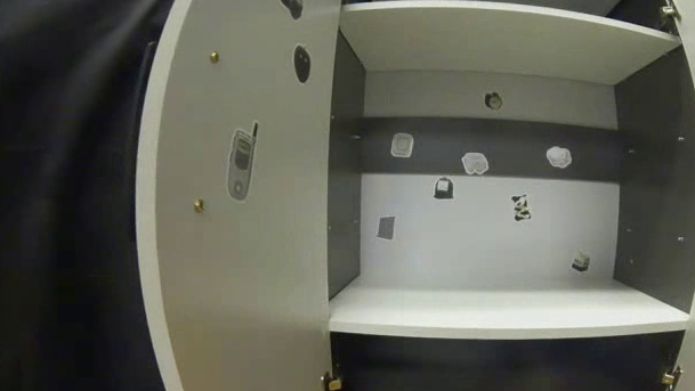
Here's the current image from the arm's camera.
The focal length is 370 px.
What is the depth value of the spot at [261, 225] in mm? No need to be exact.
approx. 256 mm
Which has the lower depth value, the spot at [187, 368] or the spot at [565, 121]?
the spot at [187, 368]
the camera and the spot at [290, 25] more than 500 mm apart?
no
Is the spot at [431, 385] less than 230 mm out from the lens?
no
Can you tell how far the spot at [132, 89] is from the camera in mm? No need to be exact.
approx. 656 mm
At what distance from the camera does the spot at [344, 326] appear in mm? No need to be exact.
approx. 386 mm
